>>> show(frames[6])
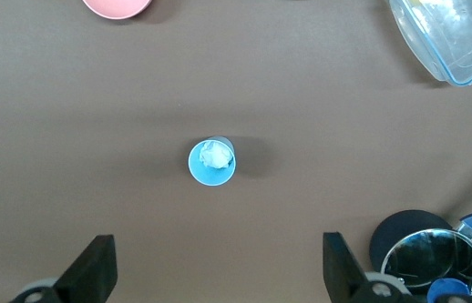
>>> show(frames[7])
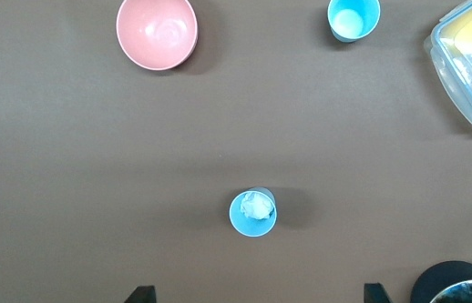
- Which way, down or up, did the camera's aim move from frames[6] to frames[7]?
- up
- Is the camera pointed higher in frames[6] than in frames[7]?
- no
